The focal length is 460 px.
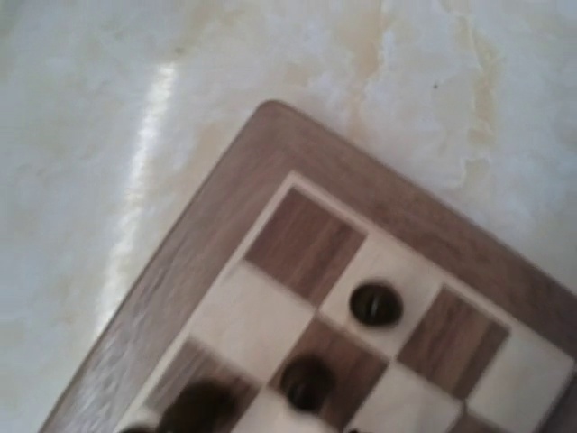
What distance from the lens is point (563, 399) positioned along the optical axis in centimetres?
13.9

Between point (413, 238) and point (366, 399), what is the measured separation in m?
0.055

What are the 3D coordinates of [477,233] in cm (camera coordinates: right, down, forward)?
(6.5, 0.5, 14.7)

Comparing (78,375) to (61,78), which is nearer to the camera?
(78,375)

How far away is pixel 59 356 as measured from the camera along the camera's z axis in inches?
6.76

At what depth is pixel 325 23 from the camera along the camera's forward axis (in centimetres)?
18.3

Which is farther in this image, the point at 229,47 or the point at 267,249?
the point at 229,47

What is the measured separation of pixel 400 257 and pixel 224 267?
5.7cm

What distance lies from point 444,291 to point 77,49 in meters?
0.179

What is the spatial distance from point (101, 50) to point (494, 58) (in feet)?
0.554

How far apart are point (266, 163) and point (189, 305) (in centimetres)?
5.3

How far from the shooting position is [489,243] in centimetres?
14.6

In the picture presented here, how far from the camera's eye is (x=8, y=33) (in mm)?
189

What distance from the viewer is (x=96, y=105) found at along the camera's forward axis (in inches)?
7.19

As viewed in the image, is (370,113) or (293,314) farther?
(370,113)

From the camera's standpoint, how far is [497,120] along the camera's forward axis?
17.6cm

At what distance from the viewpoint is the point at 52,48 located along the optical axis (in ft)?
0.613

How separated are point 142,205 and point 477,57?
0.151m

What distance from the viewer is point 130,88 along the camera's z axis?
18.3 centimetres

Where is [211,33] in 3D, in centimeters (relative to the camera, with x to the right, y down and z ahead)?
(-3.1, -7.7, 18.4)

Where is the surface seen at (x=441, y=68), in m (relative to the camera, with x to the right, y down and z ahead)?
(0.065, -0.061, 0.180)
